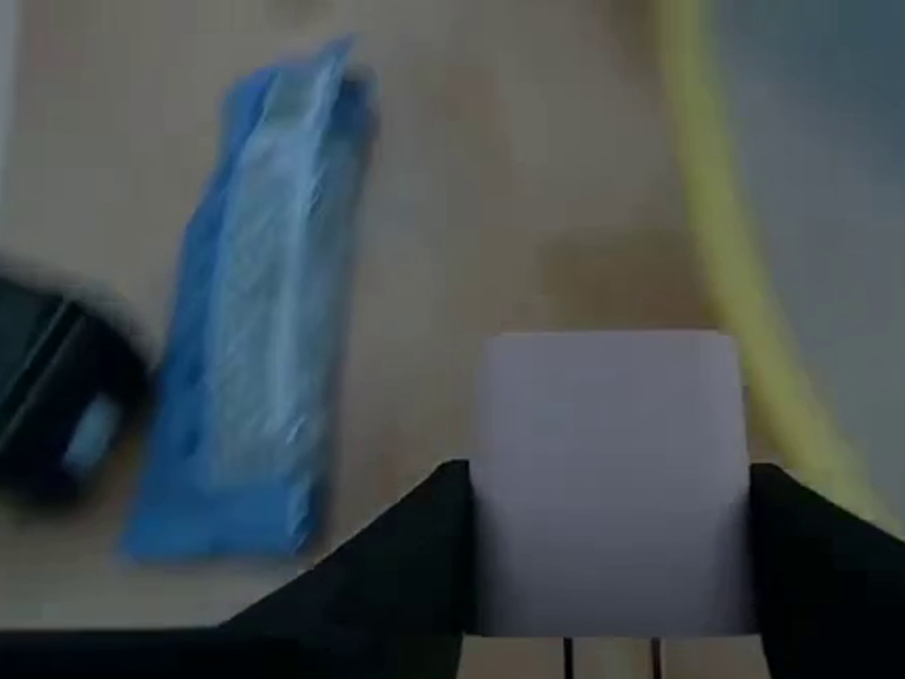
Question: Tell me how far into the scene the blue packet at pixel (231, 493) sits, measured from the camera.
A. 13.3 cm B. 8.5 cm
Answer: A.

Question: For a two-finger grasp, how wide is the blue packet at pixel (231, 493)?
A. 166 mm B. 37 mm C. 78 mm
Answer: B.

